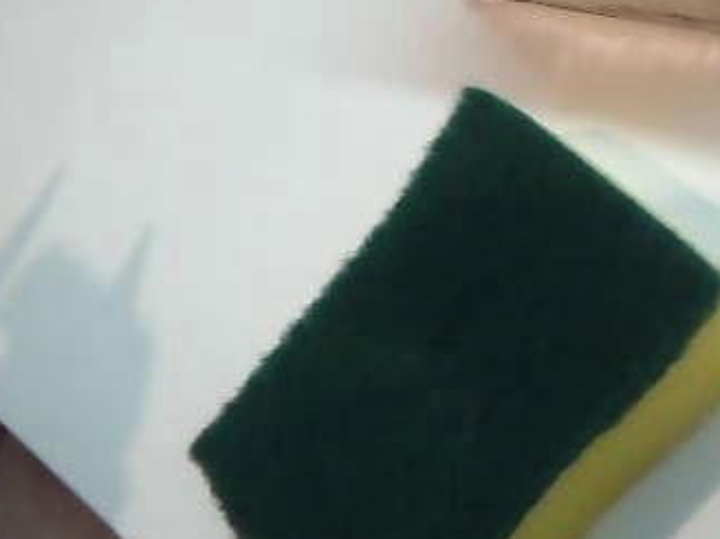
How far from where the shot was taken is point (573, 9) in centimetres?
22.3

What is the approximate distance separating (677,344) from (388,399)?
5.5 cm

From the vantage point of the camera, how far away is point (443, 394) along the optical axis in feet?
0.594

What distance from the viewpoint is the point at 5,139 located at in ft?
1.272

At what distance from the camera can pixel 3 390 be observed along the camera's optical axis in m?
0.337

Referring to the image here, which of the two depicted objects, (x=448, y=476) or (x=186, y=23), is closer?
(x=448, y=476)

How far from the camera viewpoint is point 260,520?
0.647ft

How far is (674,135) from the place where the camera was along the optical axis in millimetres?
197

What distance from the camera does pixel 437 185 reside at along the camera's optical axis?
19.2 centimetres

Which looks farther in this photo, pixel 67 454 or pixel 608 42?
pixel 67 454

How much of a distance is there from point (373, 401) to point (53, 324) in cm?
17.1

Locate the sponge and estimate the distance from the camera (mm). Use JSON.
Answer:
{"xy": [489, 405], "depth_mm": 175}

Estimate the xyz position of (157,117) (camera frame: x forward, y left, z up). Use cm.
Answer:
(32.2, 6.5, 4.9)

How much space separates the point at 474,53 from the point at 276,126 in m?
0.067

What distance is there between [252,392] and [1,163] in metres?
0.218

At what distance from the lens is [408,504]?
0.179 metres

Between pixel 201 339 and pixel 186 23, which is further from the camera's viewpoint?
pixel 186 23

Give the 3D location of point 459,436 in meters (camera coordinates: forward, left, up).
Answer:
(0.177, -0.017, -0.029)
